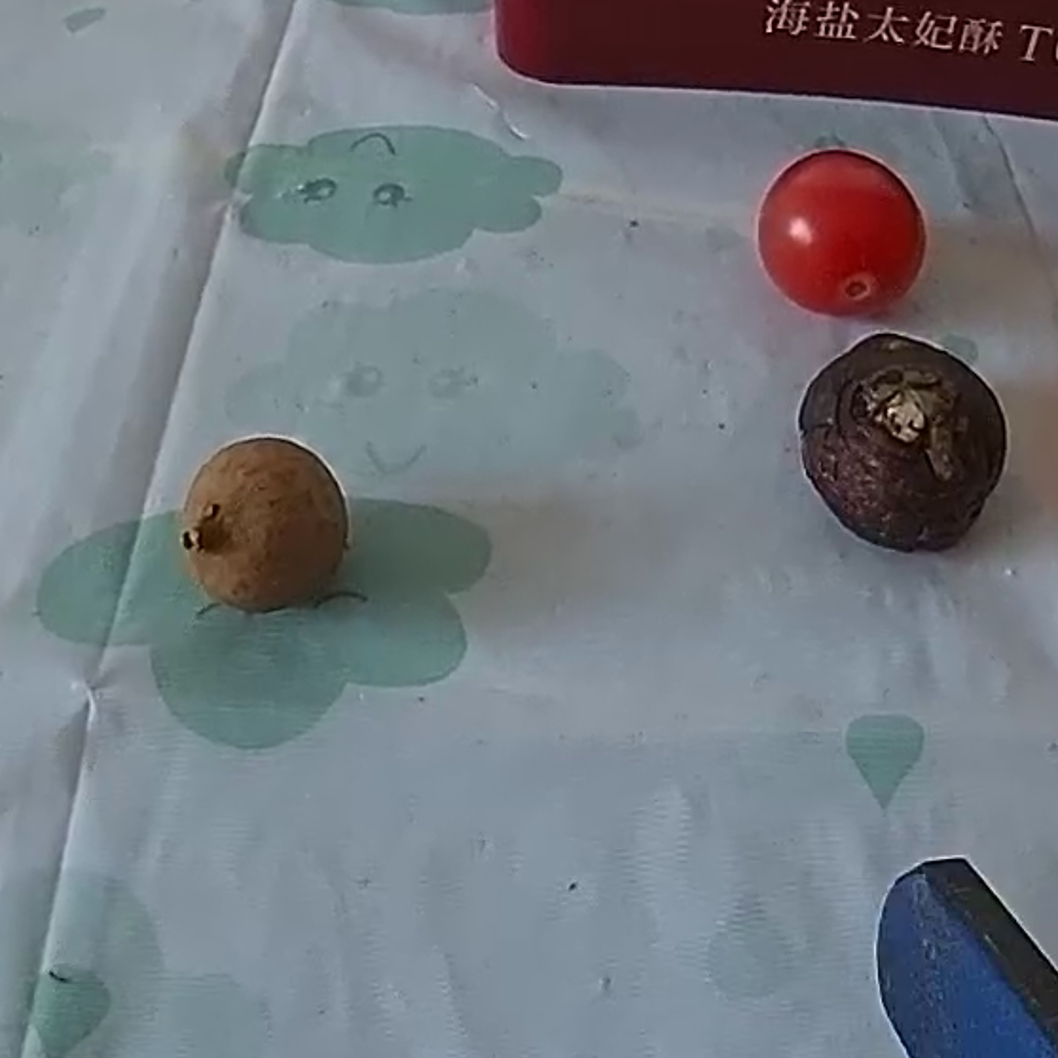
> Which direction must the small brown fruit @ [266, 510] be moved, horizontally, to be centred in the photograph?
Right.
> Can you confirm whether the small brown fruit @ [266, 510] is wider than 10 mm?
Yes.
